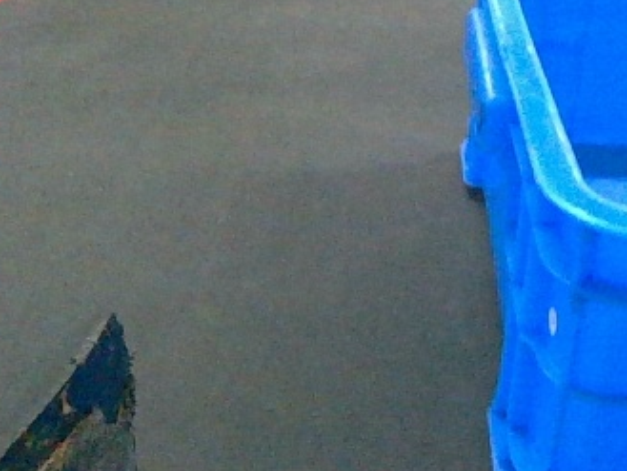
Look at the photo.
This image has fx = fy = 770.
(1) In this picture, how far from the camera is the point at 384,435 in cm?
Solution: 36.8 cm
(2) What depth does the camera see the dark ribbed counter at pixel 237,174 at in cm?
Solution: 56.3 cm
(3) Of the point at 599,46 and the point at 155,426, which is a longer way from the camera?
Solution: the point at 599,46
(4) What depth would a depth sensor at the camera report for the point at 54,136 in cm?
Solution: 62.4 cm
(5) Which of the point at 153,46 and the point at 292,184 is at the front, depth-wise?
Solution: the point at 292,184
(6) From the camera, how far is the point at 143,334 in cm?
Solution: 43.1 cm
